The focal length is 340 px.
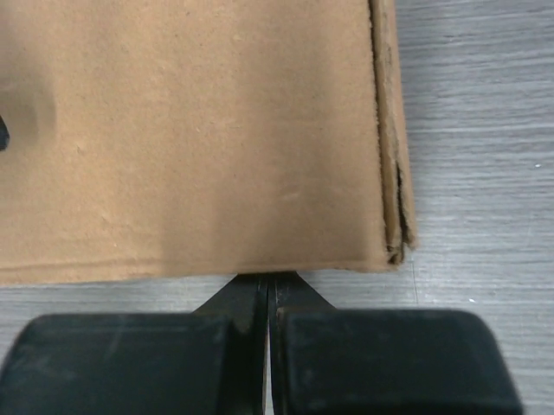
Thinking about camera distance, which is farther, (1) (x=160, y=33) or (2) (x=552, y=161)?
(2) (x=552, y=161)

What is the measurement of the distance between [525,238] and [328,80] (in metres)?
0.11

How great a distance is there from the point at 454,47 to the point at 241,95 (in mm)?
96

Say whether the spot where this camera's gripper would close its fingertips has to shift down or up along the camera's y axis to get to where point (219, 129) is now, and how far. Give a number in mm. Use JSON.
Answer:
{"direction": "up", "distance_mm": 42}

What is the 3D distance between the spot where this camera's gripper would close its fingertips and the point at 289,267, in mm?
49

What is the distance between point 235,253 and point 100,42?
0.08 metres

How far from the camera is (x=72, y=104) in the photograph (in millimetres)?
105

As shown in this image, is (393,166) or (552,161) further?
(552,161)

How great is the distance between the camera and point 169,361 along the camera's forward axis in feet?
0.10

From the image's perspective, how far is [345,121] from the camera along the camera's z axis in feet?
0.33

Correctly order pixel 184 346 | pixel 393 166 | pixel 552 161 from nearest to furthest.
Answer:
pixel 184 346 → pixel 393 166 → pixel 552 161

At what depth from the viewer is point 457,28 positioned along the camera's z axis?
136 mm

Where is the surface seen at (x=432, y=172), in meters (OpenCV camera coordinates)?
(0.067, -0.016, 0.143)

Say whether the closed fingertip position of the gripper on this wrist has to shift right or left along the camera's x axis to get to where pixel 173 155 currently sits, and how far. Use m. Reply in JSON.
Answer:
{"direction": "left", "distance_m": 0.028}

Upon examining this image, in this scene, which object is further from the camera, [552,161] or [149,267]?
[552,161]

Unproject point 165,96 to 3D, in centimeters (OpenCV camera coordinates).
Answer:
(-3.2, -3.5, 10.2)

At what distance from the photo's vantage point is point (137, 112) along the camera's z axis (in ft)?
0.34

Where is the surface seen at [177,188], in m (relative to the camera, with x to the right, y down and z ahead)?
(-0.029, -0.007, 0.103)

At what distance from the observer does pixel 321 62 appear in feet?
0.32

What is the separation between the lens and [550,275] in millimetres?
140

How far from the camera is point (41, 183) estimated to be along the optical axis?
4.21 inches

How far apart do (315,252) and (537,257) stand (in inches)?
4.18

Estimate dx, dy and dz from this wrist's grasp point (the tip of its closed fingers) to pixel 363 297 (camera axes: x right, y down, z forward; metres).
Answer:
(0.043, 0.021, 0.002)

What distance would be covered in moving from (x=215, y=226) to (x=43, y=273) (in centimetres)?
6.0

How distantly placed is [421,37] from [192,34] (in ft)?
0.31

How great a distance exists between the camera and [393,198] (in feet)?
0.32

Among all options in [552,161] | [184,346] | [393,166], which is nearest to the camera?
[184,346]
